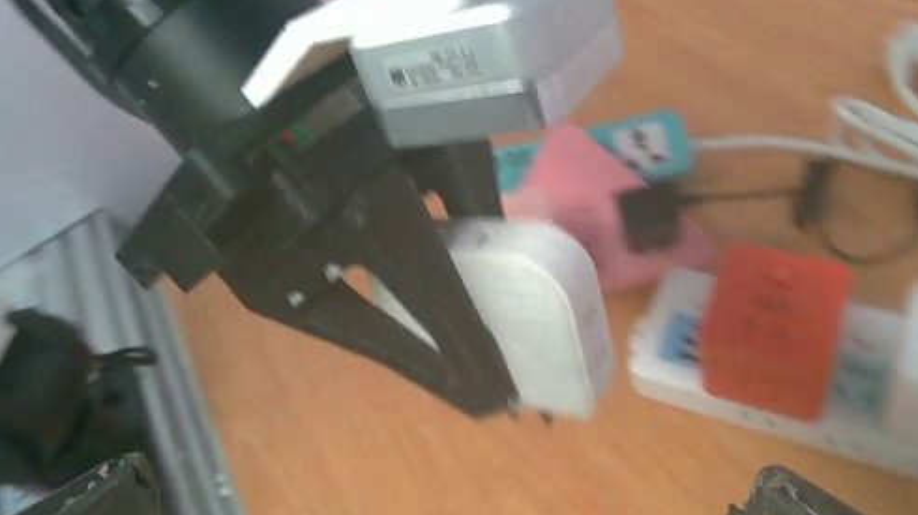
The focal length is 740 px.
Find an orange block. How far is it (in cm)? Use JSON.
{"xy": [778, 304], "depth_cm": 34.9}
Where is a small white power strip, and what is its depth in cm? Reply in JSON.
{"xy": [666, 375], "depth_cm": 40.8}
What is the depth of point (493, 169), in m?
0.206
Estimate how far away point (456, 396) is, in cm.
20.8
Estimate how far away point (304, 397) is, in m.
0.514
